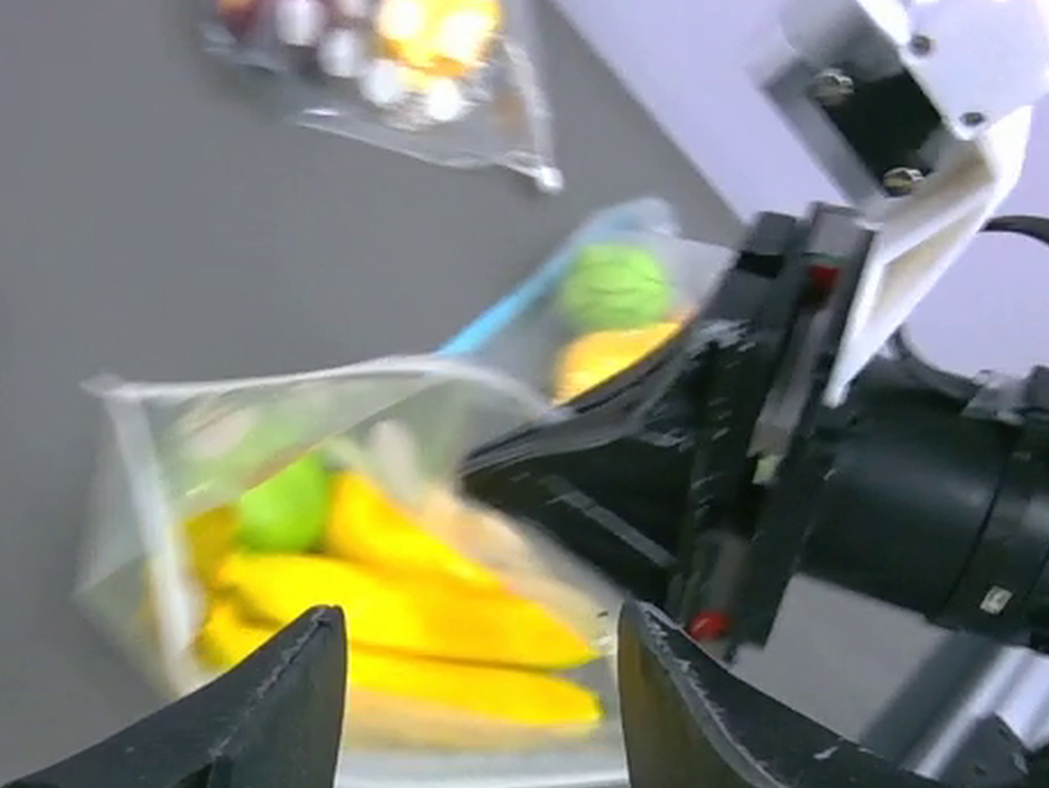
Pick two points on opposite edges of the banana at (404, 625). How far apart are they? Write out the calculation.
Real size: about 3.1 cm
Edge pixels: (400, 650), (414, 580)
Size in the image = sqrt((414 - 400)^2 + (650 - 580)^2) = 71 px
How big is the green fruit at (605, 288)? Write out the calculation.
Real size: about 6.6 cm
Edge pixels: (561, 288), (669, 288)
Size in the image = 669 - 561 = 108 px
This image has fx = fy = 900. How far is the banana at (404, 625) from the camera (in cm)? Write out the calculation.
Distance = focal length * real size / size in the image = 900 * 3.1 / 71 = 39.3 cm
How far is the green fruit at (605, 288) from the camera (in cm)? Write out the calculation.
Distance = focal length * real size / size in the image = 900 * 6.6 / 108 = 55.0 cm
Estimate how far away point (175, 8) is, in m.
0.586
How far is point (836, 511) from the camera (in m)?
0.192
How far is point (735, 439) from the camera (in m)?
0.196
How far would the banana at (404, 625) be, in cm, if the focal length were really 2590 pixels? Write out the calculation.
Distance = focal length * real size / size in the image = 2590 * 3.1 / 71 = 113.1 cm
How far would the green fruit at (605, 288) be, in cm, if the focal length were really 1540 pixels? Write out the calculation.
Distance = focal length * real size / size in the image = 1540 * 6.6 / 108 = 94.1 cm
